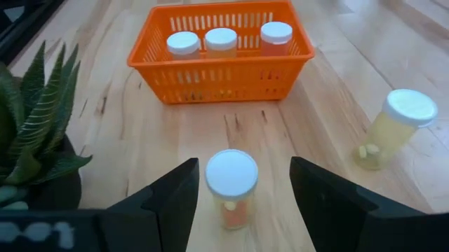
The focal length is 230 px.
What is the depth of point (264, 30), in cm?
19.2
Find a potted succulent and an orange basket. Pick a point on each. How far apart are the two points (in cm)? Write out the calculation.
Potted succulent: pixel (31, 133), depth ≈ 10.3 cm
Orange basket: pixel (221, 78), depth ≈ 19.7 cm
Offset across the image ≈ 9.7 cm
Depth offset = 19.7 − 10.3 = 9.4 cm
Straight-line distance = √(offset across the image² + depth offset²) = √(9.7² + 9.4²) = 13.5 cm
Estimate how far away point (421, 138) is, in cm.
19.0
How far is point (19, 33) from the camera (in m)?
0.32
